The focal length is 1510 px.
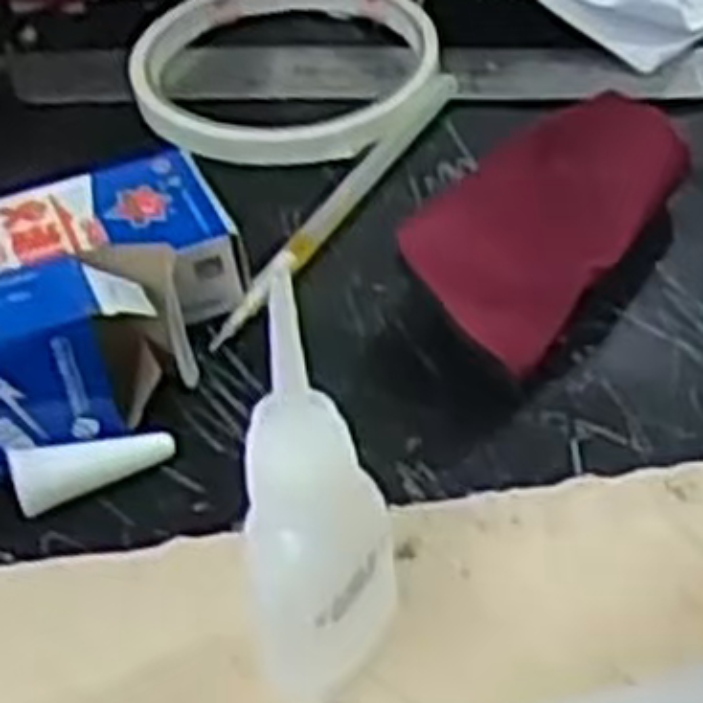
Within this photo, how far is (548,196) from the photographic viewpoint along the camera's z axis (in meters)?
0.382

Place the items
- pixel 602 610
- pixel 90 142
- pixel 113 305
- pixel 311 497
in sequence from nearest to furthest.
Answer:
pixel 311 497, pixel 602 610, pixel 113 305, pixel 90 142

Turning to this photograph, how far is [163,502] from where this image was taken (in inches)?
13.16

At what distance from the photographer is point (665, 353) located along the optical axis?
0.355m

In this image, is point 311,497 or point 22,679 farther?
point 22,679

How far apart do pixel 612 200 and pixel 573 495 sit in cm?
11.1

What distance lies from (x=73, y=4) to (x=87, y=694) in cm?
28.8

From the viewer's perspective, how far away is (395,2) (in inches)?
18.43

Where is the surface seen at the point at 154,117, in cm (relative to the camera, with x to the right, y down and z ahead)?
(-5.4, -6.4, 43.8)

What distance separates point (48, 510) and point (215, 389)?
49mm

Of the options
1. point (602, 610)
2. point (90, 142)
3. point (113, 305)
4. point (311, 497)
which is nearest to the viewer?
point (311, 497)

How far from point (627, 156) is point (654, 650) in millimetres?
167

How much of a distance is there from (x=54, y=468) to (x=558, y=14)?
0.213 meters

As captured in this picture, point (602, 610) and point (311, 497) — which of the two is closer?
point (311, 497)

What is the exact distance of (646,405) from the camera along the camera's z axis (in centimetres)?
34.1

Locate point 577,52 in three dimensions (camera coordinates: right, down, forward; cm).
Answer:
(6.7, -8.8, 45.1)

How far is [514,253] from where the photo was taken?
0.366 m

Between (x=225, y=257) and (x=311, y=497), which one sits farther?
(x=225, y=257)

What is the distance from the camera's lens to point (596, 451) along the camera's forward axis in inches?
13.11

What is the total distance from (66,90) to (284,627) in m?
0.257

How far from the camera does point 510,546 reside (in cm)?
27.8

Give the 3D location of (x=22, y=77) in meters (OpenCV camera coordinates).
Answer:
(-0.093, -0.078, 0.461)

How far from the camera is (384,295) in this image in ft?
1.236
